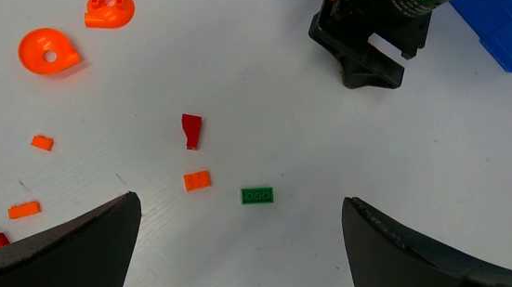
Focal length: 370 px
Sweeping right in the camera image, does the gripper travel toward or away from the orange lego at [196, 180]? Format: JSON
Answer: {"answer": "away from"}
Suppose a toy car drives from the blue bin at [508, 8] straight to the photo's right side. Does it have to cross the middle of the photo? Format: JSON
Answer: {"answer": "no"}
